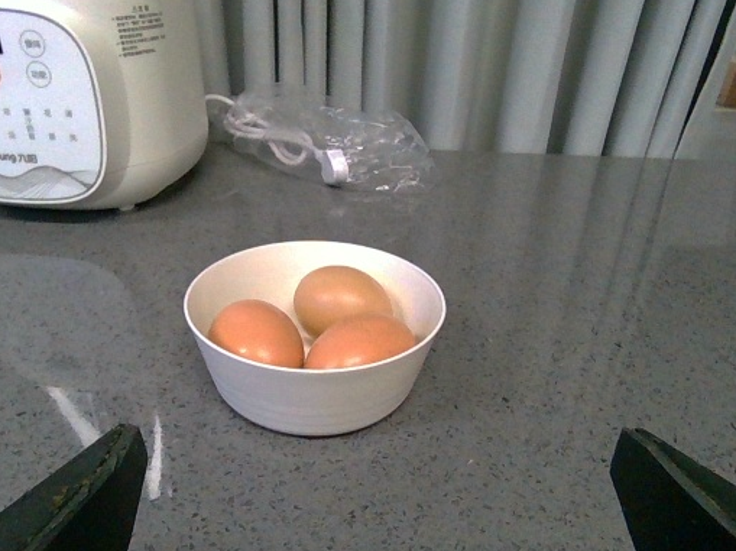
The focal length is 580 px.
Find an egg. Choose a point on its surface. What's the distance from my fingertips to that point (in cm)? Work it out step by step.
Where the fingertips would meet: pixel (367, 443), depth ~ 10.0 cm
Egg: pixel (252, 329), depth ~ 25.3 cm
Ahead = object depth - fingertip depth = 25.3 - 10.0 = 15.3 cm
Right of the fingertips ~ -3.8 cm
Down from the fingertips ~ -1.6 cm
Straight-line distance = sqrt(ahead**2 + right**2 + down**2) = sqrt(15.3**2 + (-3.8)**2 + (-1.6)**2) = 15.8 cm
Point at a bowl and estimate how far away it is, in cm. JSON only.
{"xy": [294, 401], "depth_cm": 23.3}
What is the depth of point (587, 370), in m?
0.30
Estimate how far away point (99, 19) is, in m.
0.39
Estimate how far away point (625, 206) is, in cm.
53.4
